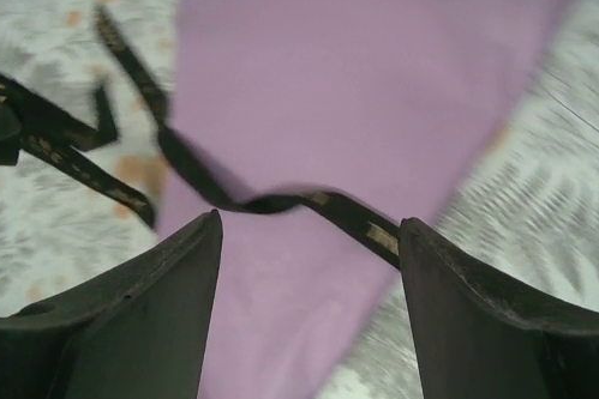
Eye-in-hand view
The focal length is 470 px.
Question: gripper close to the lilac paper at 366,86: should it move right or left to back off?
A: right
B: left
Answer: B

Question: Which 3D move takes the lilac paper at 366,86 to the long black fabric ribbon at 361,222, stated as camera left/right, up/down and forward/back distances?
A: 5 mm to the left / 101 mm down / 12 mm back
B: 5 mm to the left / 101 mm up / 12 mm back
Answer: A

